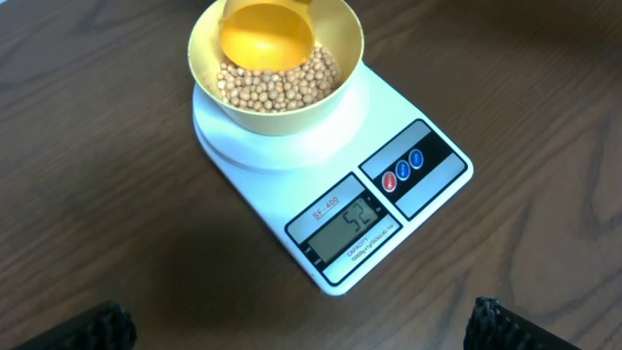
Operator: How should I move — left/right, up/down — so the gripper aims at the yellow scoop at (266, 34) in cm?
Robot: 2.5 cm to the left and 6.5 cm up
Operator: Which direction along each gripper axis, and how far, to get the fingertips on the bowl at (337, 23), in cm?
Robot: 2.6 cm to the right, 7.3 cm up and 22.1 cm forward
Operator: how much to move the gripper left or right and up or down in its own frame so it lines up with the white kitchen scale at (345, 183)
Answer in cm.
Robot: 3.2 cm to the right and 3.4 cm down
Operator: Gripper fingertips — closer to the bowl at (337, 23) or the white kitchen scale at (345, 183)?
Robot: the white kitchen scale
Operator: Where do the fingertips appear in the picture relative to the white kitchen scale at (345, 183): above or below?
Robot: below
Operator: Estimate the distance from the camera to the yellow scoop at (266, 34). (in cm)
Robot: around 25.6 cm
